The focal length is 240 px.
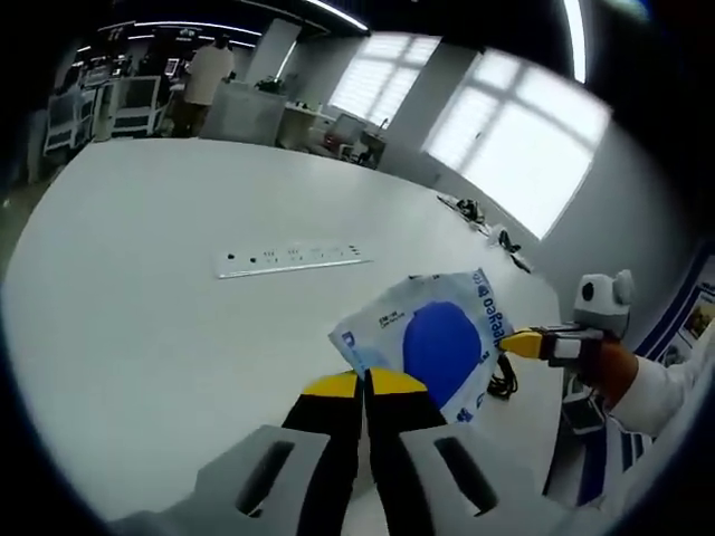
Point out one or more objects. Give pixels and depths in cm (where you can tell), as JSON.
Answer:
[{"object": "clear plastic bag", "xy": [430, 341]}, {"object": "white power strip", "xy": [291, 259], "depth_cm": 35.2}, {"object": "white table", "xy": [146, 324]}]

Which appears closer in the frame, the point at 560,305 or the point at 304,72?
the point at 560,305

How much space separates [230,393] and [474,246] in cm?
99.8

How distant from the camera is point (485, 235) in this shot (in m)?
1.275

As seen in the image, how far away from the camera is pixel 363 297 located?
365mm

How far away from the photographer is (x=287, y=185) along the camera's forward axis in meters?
0.545

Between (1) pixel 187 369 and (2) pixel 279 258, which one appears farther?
(2) pixel 279 258

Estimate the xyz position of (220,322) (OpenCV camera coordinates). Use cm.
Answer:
(-15.7, 6.2, 21.9)

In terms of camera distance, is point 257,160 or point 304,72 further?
point 304,72

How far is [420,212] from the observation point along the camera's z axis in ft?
2.936

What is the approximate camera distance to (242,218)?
36.8 centimetres

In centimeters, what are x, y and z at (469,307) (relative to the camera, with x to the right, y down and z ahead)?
(10.4, 4.1, 21.3)

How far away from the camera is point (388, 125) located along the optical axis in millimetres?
2827

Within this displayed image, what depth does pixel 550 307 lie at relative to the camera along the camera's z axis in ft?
3.026

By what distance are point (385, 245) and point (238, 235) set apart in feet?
1.048

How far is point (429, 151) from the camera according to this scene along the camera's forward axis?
250.2 centimetres

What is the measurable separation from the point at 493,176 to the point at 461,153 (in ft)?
1.489

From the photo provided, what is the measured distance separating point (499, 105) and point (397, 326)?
2.822 m
